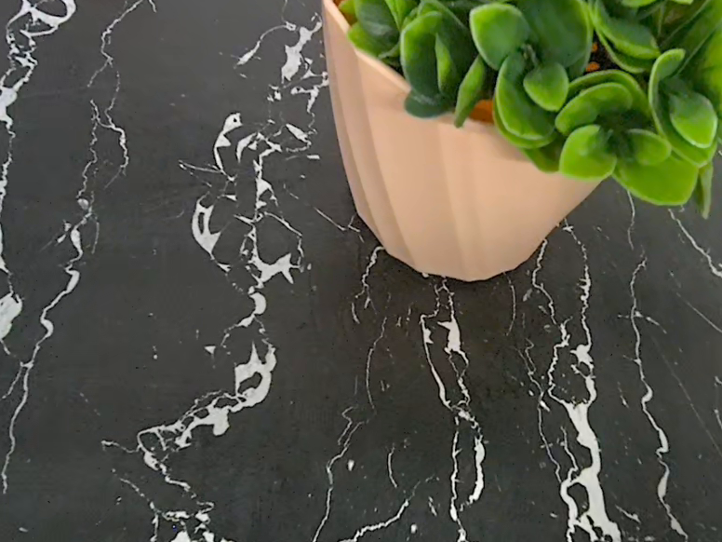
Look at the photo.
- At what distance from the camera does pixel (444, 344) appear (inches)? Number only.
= 11.4
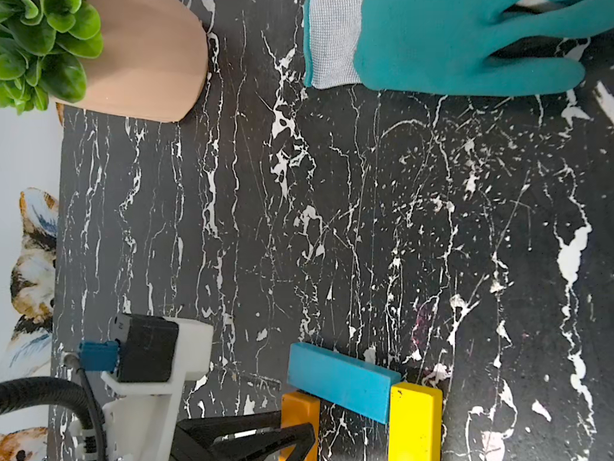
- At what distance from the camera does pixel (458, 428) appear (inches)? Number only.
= 8.7
